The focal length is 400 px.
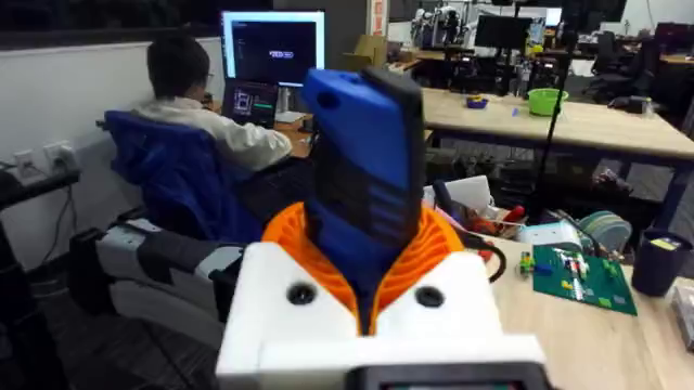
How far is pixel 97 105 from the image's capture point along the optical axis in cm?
217.3

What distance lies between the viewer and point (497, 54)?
4.708 metres

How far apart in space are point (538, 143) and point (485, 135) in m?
0.254

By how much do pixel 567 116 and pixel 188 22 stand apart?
2.497 m

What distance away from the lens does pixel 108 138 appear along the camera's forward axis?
2.271 meters

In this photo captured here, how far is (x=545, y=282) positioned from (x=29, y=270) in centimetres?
237.9

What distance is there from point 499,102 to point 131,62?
227.9 centimetres

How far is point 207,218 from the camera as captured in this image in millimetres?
1492

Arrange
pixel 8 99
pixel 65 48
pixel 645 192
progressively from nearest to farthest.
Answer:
pixel 8 99 < pixel 65 48 < pixel 645 192

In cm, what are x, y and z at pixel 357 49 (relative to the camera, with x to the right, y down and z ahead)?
(3.4, -86.3, 243.9)

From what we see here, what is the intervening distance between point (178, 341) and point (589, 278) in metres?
1.568

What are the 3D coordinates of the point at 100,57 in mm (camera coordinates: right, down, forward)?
(-1366, -716, 2150)

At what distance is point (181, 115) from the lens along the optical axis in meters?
1.444

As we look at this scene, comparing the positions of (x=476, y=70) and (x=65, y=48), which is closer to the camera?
(x=65, y=48)

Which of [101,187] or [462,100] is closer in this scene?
[101,187]

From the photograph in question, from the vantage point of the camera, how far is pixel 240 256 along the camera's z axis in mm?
444

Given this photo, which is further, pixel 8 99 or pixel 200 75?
pixel 8 99

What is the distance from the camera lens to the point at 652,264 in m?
0.692

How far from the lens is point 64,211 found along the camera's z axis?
2116 mm

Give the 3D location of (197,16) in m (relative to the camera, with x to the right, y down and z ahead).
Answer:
(-1.064, -1.197, 2.742)

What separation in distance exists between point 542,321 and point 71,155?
2.323m

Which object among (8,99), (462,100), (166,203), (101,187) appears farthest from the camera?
(462,100)

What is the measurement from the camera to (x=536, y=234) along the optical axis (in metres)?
0.924
